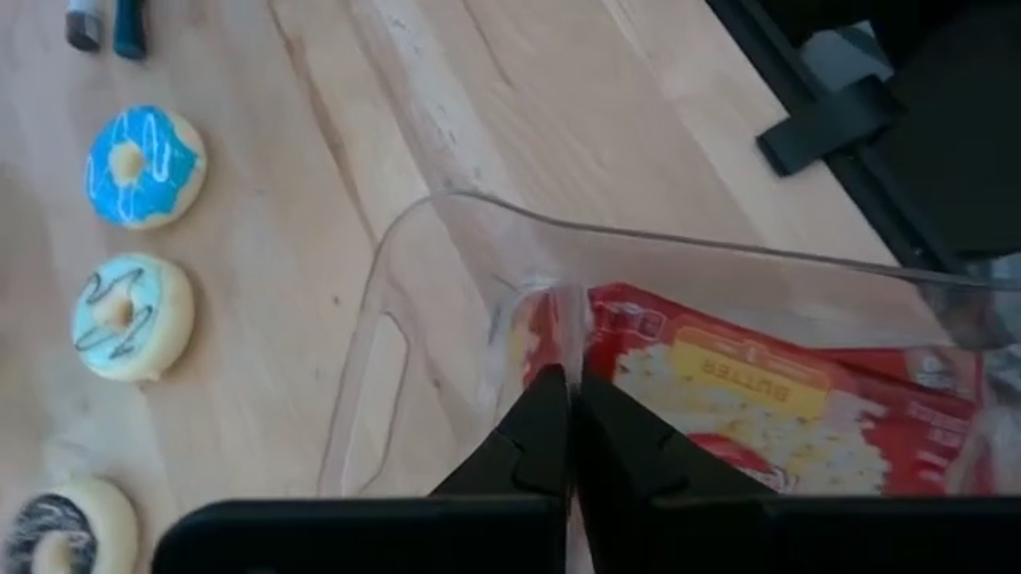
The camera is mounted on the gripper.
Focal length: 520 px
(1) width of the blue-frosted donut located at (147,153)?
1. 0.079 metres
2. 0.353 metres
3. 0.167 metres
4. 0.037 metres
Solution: 1. 0.079 metres
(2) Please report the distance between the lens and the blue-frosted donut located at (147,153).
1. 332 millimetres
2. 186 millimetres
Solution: 1. 332 millimetres
